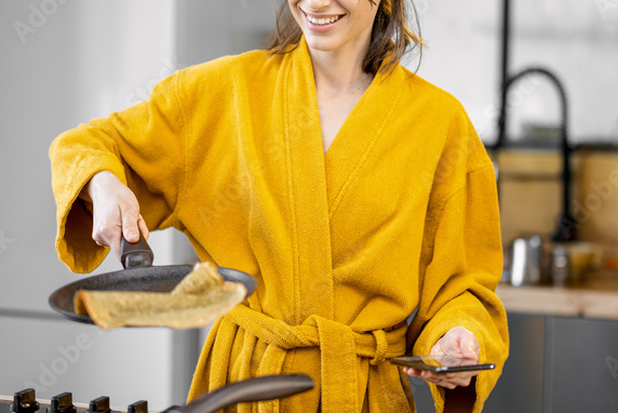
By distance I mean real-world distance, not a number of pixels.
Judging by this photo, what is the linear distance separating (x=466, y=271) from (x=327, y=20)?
46 cm

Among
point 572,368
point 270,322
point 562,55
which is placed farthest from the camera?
point 562,55

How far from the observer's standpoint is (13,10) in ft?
8.93

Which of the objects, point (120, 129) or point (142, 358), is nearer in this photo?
point (120, 129)

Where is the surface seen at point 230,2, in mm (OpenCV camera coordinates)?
(-211, -550, 2727)

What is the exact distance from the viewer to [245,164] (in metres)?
1.57

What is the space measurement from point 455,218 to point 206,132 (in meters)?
0.42

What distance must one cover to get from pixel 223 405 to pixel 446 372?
37 centimetres

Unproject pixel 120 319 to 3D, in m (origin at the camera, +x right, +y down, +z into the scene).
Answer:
(-0.20, 0.12, 1.11)

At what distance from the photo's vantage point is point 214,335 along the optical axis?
158 cm

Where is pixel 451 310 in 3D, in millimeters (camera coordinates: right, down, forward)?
(215, 158, 1534)

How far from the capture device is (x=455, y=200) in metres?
1.60

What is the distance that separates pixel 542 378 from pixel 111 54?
1.39m

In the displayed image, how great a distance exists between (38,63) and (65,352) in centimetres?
78

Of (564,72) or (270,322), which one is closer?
(270,322)

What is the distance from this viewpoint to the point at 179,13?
8.36 ft

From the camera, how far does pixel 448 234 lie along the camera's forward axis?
5.22ft

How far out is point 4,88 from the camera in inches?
108

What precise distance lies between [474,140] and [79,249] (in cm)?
65

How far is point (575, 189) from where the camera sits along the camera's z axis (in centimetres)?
308

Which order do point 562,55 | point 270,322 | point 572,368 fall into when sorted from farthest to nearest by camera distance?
point 562,55 > point 572,368 > point 270,322

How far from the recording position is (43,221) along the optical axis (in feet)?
9.00
